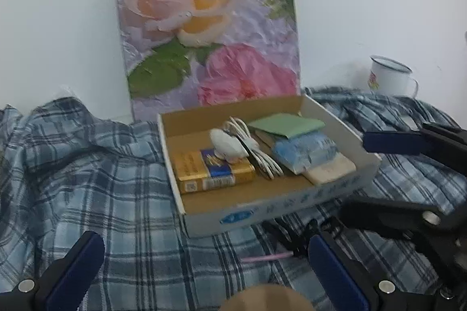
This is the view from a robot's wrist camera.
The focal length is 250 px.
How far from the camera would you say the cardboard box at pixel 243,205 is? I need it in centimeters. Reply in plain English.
The distance between the lens and the cardboard box at pixel 243,205 is 20.7 cm.
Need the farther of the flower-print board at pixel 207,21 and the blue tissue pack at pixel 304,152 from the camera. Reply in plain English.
Given the flower-print board at pixel 207,21 and the blue tissue pack at pixel 304,152, the farther one from the lens is the flower-print board.
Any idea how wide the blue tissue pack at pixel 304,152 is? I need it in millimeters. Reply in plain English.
Width-wise, the blue tissue pack at pixel 304,152 comes in at 40 mm.
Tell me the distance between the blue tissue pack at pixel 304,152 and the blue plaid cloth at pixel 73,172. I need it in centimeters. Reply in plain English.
In the real scene, the blue tissue pack at pixel 304,152 and the blue plaid cloth at pixel 73,172 are separated by 28.7 cm, point to point.
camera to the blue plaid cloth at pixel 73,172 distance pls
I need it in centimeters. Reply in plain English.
From where the picture was taken, the blue plaid cloth at pixel 73,172 is about 28.9 cm away.
